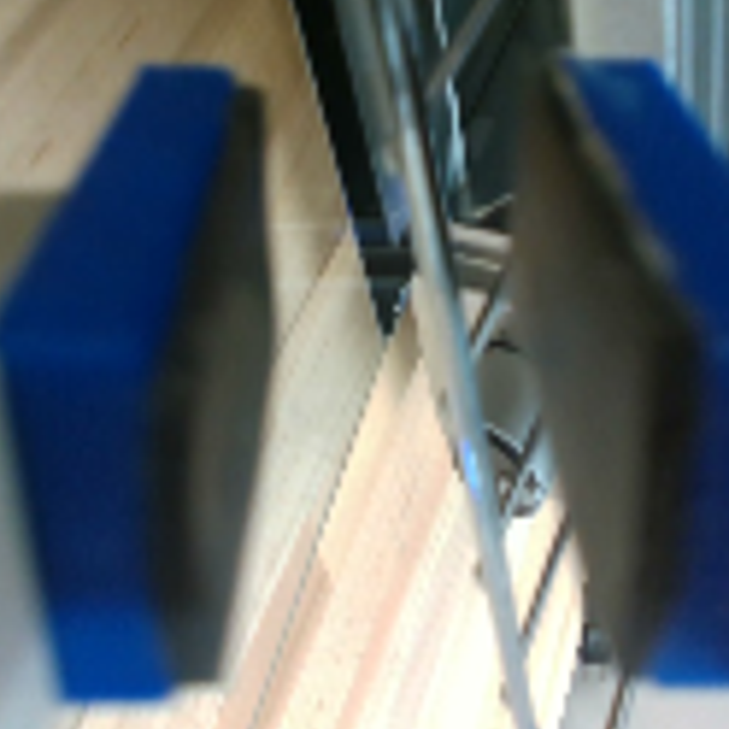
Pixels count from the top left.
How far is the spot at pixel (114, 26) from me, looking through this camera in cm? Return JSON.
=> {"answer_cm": 14.0}
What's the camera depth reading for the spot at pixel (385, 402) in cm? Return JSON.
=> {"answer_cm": 26.2}
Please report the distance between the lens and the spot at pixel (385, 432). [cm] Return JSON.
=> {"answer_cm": 26.4}
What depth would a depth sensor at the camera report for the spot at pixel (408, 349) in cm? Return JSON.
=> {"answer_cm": 27.1}
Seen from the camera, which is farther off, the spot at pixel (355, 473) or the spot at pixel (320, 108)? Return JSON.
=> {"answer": "spot at pixel (355, 473)"}
